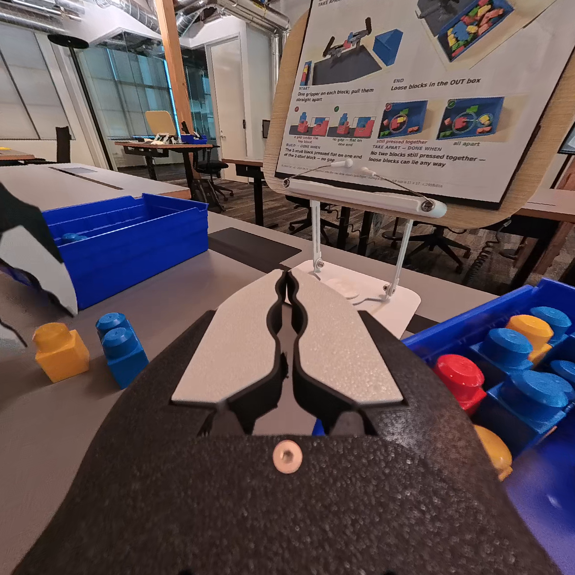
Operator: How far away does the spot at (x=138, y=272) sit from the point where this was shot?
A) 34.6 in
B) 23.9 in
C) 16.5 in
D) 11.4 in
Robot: C)
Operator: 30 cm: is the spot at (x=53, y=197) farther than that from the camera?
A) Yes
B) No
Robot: A)
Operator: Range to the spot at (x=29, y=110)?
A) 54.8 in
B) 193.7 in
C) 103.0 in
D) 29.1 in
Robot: B)
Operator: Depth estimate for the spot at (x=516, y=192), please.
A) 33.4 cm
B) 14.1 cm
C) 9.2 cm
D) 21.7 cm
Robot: D)
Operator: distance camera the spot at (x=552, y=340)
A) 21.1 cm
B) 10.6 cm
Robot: A)
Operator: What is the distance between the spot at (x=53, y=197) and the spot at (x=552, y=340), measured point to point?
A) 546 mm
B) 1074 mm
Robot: B)
